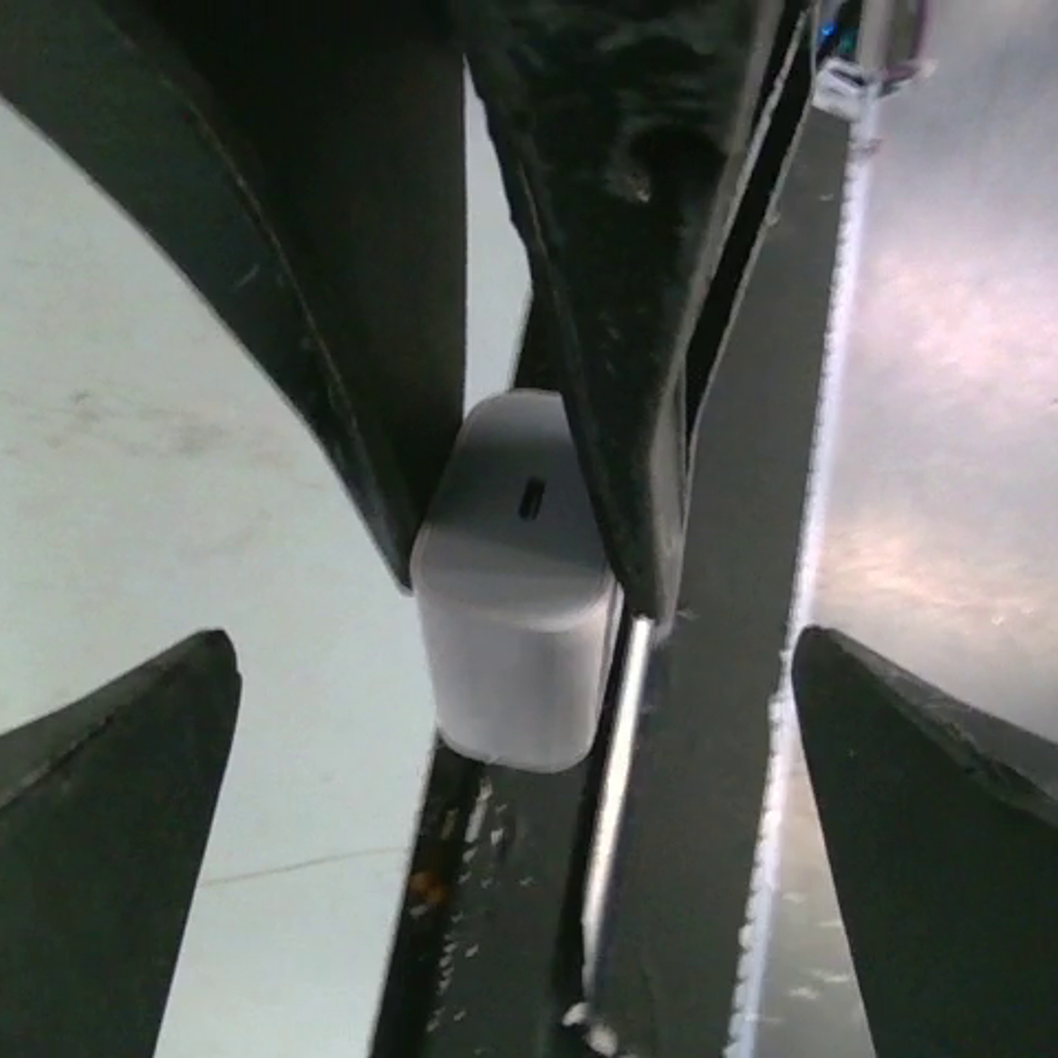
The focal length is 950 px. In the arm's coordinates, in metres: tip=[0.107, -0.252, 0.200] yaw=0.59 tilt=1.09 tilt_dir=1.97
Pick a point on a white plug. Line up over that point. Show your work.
White plug: at (514, 583)
Going straight down, the gripper lands at: (516, 643)
Offset right in the image ≈ -0.009 m
Offset up in the image ≈ 0.006 m
Image right, in the arm's axes = (cos(yaw), sin(yaw)) = (cos(0.59), sin(0.59)) = (0.831, 0.556)
Image up, in the arm's axes = (-sin(yaw), cos(yaw)) = (-0.556, 0.831)
Move = offset right × image right + offset up × image up = -0.009 × (0.831, 0.556) + 0.006 × (-0.556, 0.831) = (-0.011, 0.000) m
Goal = tip + move = (0.107, -0.252) + (-0.011, 0.000) = (0.096, -0.252) m
Distance to move = √((-0.011)² + 0.000²) = 0.011 m
Lined up to begin with (within 0.02 m)? 0.011 < 0.02, so yes
